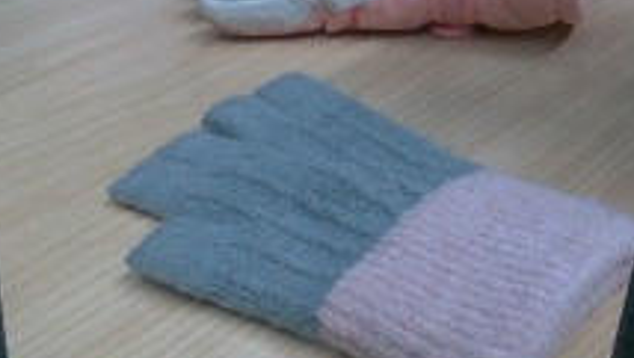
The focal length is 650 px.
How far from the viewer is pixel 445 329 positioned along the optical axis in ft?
0.50

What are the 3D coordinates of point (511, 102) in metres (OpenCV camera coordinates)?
(0.078, -0.031, 0.274)

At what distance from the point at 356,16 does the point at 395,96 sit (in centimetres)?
6.5

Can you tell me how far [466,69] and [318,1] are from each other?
80mm

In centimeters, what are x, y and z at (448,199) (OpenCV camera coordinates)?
(3.7, 0.6, 18.7)

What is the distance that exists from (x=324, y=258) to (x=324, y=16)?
18.2 centimetres

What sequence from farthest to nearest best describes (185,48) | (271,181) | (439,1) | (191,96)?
(185,48), (439,1), (191,96), (271,181)

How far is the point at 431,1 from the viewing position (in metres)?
0.32

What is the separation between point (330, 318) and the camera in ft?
0.54

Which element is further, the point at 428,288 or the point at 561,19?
the point at 561,19

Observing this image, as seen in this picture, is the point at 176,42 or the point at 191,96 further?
the point at 176,42

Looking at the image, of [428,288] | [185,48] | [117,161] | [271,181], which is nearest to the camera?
[428,288]

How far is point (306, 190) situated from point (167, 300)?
0.06 m

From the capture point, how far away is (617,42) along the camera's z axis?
31.7 cm

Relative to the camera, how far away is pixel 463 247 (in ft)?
0.56

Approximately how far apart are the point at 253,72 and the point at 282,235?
14.2 cm

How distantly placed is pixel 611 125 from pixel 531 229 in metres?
0.10

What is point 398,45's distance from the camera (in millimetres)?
329

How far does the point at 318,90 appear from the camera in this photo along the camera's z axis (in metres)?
0.26

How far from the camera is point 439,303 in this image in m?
0.16

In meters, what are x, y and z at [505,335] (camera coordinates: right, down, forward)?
(0.042, 0.035, 0.147)

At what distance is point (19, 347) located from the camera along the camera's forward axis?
170mm

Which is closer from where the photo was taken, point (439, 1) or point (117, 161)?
point (117, 161)
